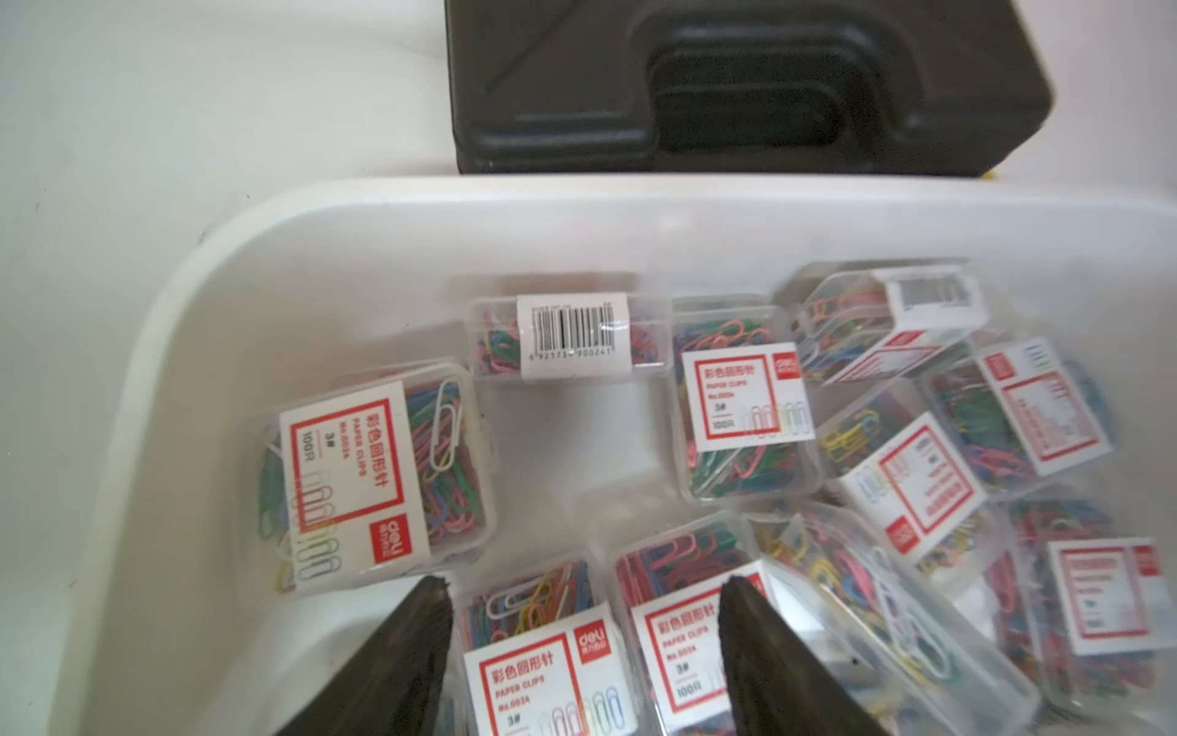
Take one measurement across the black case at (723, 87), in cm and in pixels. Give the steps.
Real size ≈ 21.8 cm
Edges: (450, 87), (1048, 87)
Size in the image = 1048 - 450 = 598 px
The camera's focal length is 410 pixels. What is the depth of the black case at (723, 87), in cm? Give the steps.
Distance = focal length × real size / size in the image = 410 × 21.8 / 598 = 14.9 cm
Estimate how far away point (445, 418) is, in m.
0.12
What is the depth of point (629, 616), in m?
0.14
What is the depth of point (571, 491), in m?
0.17
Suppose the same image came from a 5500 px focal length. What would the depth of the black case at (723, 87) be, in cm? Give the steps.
Distance = focal length × real size / size in the image = 5500 × 21.8 / 598 = 200.5 cm
